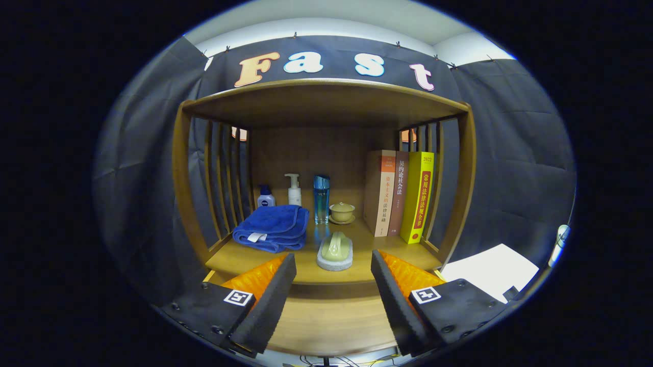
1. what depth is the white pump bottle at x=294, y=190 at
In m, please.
Depth: 0.556 m.
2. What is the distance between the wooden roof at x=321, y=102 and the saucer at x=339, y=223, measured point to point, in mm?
They're about 416 mm apart.
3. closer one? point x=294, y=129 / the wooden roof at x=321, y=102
The closer one is the wooden roof at x=321, y=102.
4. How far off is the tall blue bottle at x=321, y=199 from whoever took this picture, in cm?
Close to 54.9 cm.
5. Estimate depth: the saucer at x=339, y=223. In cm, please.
54.5 cm or so.
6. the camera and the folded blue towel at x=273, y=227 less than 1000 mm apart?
Yes.
